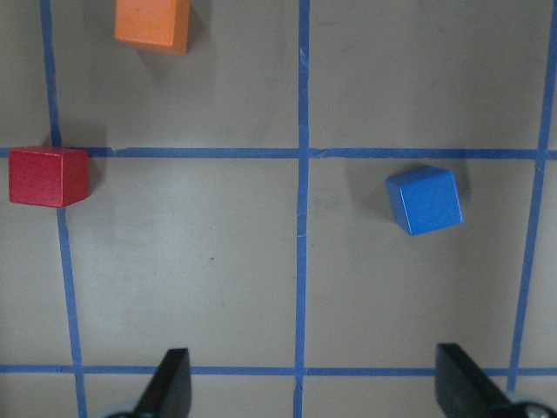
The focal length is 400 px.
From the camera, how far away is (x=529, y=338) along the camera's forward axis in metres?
0.440

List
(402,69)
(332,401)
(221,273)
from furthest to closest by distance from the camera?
1. (332,401)
2. (221,273)
3. (402,69)

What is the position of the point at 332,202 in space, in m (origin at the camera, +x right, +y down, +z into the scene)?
(0.053, -0.007, 0.411)

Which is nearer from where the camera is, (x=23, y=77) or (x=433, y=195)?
(x=433, y=195)

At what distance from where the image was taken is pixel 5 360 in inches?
17.57

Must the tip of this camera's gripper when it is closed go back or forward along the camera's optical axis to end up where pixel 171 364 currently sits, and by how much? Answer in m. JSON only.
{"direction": "back", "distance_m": 0.029}

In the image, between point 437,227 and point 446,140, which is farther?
point 446,140

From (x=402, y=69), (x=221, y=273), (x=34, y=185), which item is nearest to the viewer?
(x=34, y=185)

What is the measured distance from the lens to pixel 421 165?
1.325 ft

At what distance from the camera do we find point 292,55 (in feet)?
1.258

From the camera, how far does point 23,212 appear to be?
41.4 centimetres

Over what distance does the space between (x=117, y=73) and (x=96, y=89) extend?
2.6 cm

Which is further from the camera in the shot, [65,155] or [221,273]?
[221,273]

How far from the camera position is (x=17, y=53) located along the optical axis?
1.259ft

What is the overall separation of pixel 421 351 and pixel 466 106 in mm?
262

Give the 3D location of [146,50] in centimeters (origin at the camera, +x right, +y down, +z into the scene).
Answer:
(-12.4, -14.7, 37.4)

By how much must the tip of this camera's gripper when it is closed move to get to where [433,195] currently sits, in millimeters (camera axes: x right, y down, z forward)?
(124, -70, 199)

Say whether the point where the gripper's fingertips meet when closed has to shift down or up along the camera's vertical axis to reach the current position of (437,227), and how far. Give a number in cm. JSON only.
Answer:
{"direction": "up", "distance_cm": 4.1}

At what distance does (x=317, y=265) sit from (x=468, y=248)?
158mm

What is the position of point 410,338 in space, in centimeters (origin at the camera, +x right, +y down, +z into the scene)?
(14.1, 14.1, 44.1)

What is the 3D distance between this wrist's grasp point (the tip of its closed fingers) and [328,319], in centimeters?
28.6

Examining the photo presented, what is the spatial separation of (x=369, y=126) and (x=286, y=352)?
0.255 metres

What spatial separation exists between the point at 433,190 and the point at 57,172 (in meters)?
0.333

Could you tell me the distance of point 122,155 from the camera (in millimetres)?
403

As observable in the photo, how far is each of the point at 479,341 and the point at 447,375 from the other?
0.357m

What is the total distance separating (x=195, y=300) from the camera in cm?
43.2

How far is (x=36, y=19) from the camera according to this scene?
0.377 m
